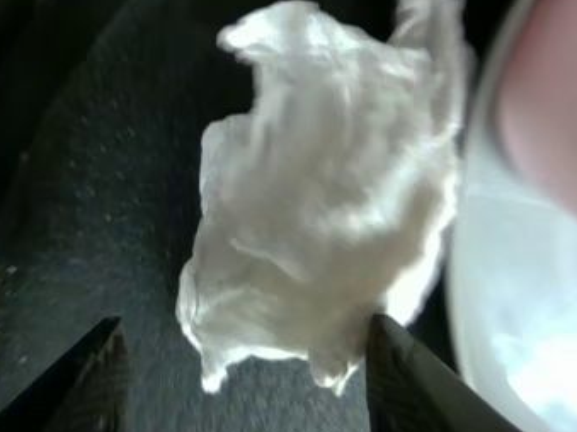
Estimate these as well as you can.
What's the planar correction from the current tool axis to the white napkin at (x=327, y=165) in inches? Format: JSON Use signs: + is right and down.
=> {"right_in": 0.6, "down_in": -1.0}
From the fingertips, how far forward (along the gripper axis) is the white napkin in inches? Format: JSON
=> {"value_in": 0.7}
